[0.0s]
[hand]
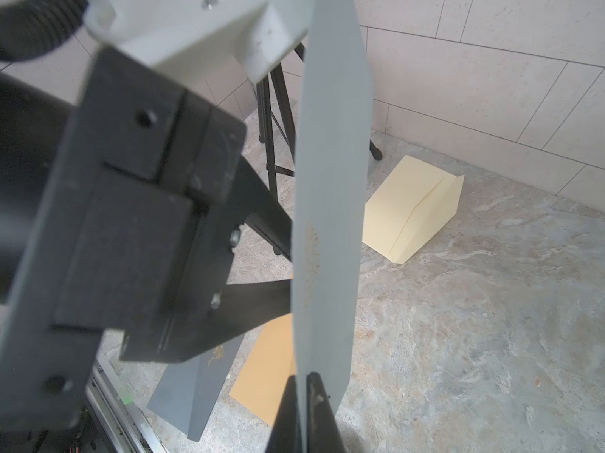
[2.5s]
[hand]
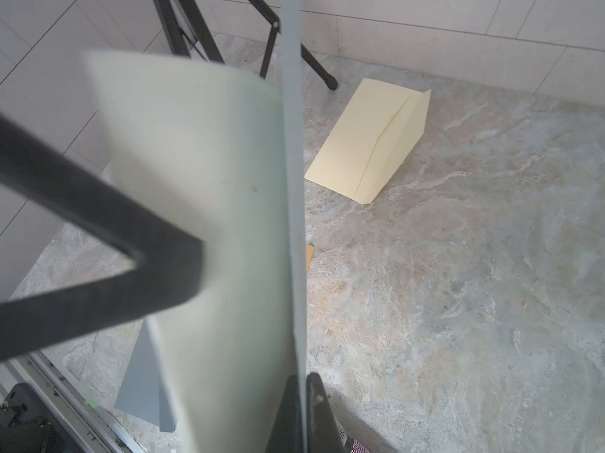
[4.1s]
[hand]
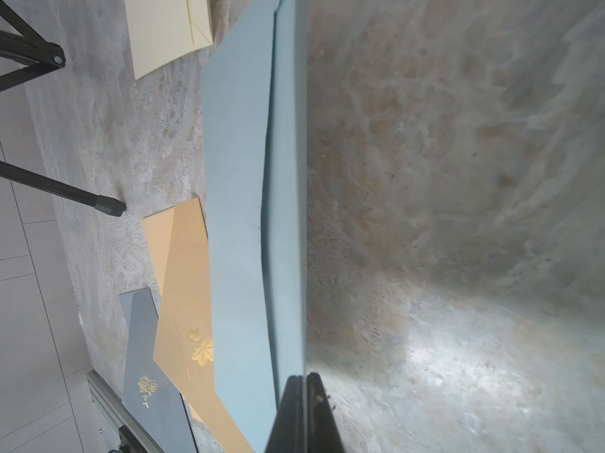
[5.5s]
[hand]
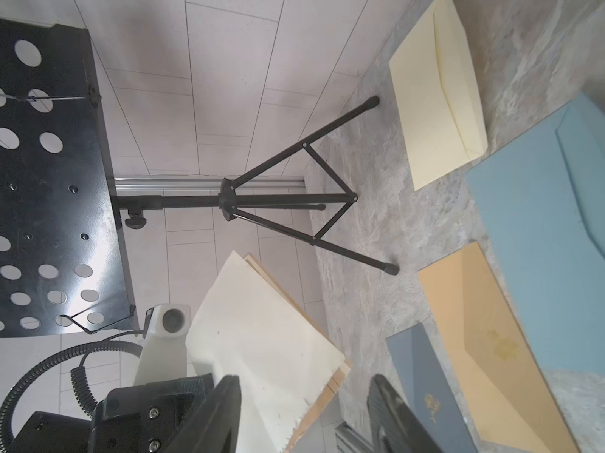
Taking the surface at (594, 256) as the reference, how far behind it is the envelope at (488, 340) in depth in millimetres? 87 mm
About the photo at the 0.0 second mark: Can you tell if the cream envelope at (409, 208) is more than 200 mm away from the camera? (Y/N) Y
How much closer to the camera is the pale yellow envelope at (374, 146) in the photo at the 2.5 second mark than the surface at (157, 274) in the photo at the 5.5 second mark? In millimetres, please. 261 mm
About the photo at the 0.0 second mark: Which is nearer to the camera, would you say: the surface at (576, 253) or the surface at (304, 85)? The surface at (304, 85)
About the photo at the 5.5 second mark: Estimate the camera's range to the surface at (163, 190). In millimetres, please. 748 mm
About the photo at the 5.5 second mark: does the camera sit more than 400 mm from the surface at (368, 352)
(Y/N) Y
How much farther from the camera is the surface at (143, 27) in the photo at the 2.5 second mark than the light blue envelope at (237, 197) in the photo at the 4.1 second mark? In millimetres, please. 477 mm
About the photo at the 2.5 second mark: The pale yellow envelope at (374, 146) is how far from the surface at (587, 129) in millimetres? 294 mm
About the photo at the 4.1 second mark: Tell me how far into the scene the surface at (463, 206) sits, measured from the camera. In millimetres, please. 105 mm
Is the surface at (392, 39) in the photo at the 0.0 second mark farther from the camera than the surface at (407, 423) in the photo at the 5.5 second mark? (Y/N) Y
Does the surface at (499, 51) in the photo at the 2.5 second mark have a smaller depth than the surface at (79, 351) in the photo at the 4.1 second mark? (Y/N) Y
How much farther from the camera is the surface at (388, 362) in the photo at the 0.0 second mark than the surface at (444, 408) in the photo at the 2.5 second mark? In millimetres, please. 88 mm
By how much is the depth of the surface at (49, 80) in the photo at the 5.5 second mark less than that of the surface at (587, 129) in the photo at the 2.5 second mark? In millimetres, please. 76 mm
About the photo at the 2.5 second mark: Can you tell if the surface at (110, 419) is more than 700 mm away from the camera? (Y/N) N
